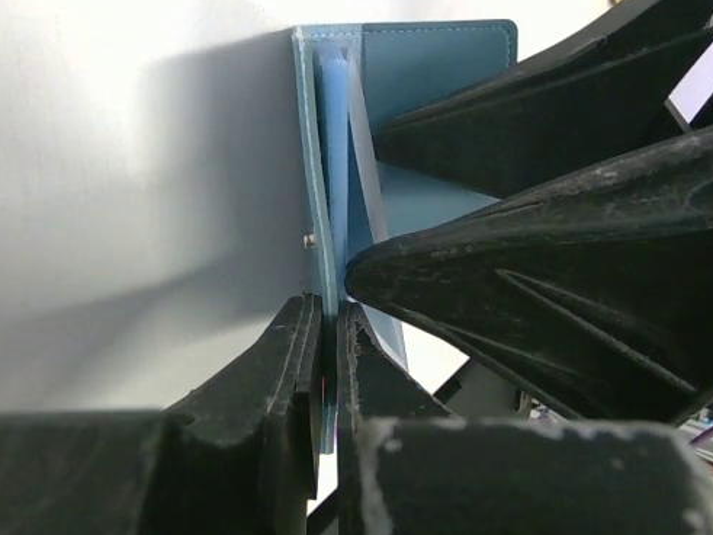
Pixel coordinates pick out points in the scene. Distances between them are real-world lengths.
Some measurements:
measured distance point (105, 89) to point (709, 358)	14.9 centimeters
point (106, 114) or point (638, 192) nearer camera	point (638, 192)
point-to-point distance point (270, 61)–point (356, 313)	9.0 centimeters
